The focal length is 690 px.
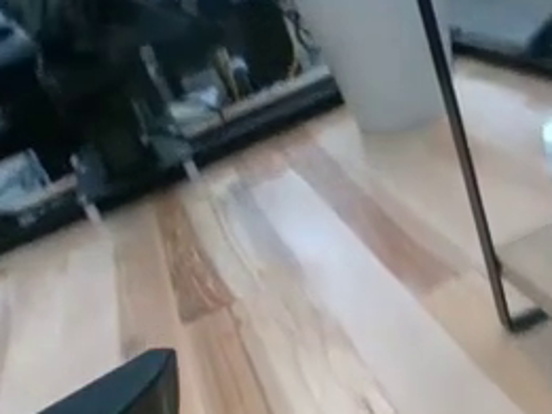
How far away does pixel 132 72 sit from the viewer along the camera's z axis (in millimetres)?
666

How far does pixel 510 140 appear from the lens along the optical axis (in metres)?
0.516

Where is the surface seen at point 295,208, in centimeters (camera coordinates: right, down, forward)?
(1.6, 0.2, 55.0)

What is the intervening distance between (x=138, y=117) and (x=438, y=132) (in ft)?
0.985

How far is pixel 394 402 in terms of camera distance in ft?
1.028

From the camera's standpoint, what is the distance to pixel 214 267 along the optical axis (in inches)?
20.02

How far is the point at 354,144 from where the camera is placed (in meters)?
0.627

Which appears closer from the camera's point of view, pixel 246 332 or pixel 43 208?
pixel 246 332

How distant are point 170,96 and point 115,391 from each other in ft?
2.126

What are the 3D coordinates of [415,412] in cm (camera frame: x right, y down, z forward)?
(6.3, 9.3, 30.1)

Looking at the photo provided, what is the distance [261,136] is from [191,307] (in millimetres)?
307

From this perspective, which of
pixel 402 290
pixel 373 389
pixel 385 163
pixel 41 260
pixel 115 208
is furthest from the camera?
pixel 115 208

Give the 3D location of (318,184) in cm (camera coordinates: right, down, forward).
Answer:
(3.6, -1.7, 57.7)

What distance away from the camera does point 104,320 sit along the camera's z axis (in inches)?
19.52

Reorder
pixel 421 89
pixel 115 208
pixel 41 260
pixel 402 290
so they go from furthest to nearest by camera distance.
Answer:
pixel 115 208, pixel 41 260, pixel 421 89, pixel 402 290

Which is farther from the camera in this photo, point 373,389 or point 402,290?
point 402,290

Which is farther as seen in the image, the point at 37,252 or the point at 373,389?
the point at 37,252

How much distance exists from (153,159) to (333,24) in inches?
9.41

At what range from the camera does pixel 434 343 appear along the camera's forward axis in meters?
0.340

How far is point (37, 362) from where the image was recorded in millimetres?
477

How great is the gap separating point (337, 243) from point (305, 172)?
0.153 m

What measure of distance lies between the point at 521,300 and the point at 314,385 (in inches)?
4.52

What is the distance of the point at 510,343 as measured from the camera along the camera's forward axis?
0.319 meters
